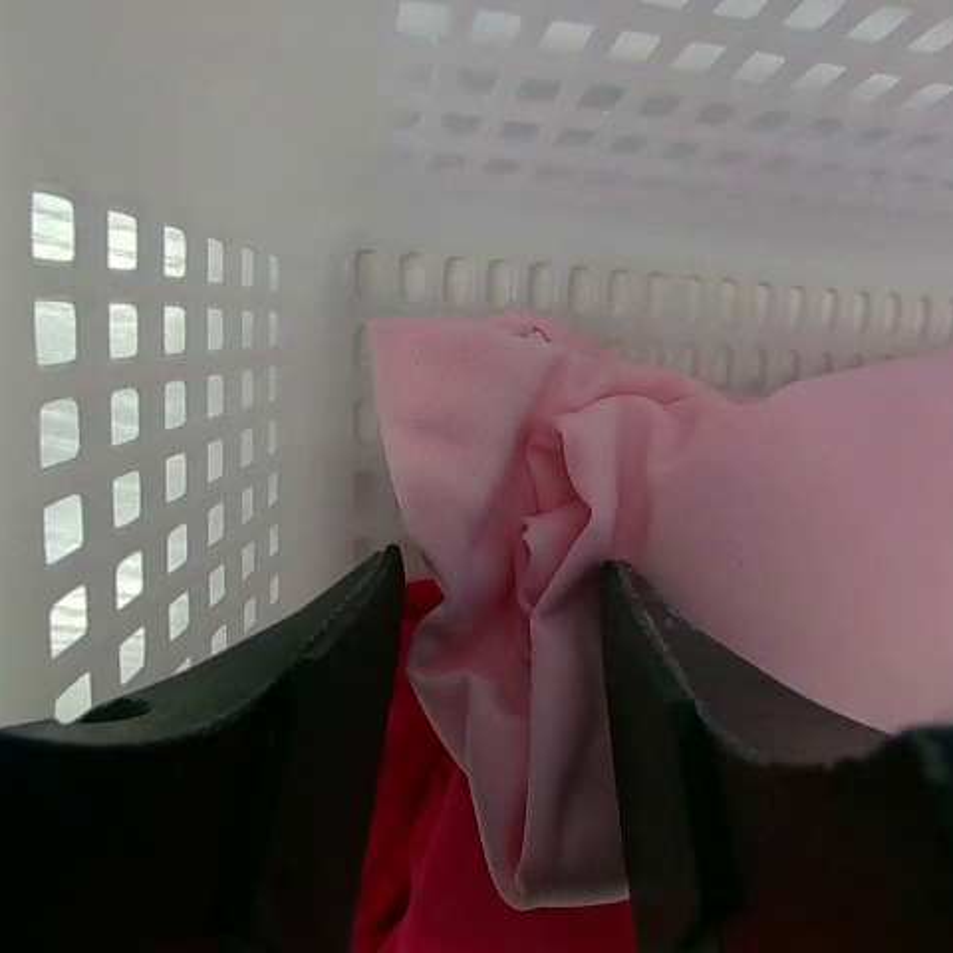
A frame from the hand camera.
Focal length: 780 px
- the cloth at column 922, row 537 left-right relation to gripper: right
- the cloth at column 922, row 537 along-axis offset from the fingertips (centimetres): 2
